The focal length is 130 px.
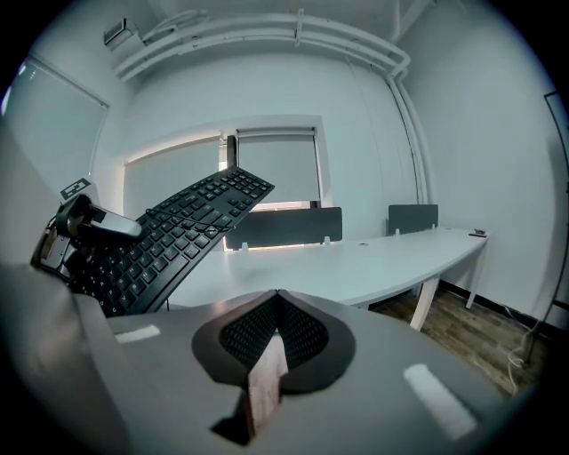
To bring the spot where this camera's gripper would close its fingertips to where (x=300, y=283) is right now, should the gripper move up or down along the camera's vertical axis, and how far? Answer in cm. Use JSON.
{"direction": "down", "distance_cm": 13.7}

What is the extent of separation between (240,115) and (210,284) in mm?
1141

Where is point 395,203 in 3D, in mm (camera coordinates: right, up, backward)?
(1014, 198, -1001)

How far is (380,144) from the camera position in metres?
0.953

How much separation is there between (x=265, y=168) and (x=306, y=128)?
53.4 centimetres

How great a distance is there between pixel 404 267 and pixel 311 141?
3.821 feet

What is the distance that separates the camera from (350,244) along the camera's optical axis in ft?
2.658

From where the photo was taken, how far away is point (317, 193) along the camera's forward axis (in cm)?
112.3

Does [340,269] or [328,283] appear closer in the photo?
[328,283]

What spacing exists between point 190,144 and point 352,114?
1458mm

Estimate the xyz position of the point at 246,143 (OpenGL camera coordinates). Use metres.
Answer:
(-0.319, 0.707, -1.037)

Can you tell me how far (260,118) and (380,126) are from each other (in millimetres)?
1124

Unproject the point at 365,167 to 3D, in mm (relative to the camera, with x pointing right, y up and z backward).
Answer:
(675, 471, -948)

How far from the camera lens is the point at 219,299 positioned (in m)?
0.332

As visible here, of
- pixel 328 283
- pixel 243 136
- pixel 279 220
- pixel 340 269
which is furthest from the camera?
pixel 243 136

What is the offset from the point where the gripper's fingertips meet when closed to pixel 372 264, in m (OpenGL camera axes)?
(0.376, -0.110, -0.374)

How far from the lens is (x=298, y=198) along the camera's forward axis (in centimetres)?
111.2

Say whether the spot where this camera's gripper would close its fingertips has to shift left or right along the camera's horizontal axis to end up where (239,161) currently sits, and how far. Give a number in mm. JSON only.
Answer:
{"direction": "left", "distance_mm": 366}

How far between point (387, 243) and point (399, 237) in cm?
21.7

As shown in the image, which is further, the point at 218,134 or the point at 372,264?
the point at 218,134

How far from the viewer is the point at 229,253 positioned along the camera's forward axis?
0.801m

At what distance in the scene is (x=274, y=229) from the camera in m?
0.839

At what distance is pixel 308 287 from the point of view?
38.2 cm

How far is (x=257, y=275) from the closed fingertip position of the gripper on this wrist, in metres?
0.413

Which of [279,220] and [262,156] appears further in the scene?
[262,156]

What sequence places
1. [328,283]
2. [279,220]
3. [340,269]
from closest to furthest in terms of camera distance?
[328,283]
[340,269]
[279,220]

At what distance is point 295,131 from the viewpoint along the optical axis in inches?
41.16
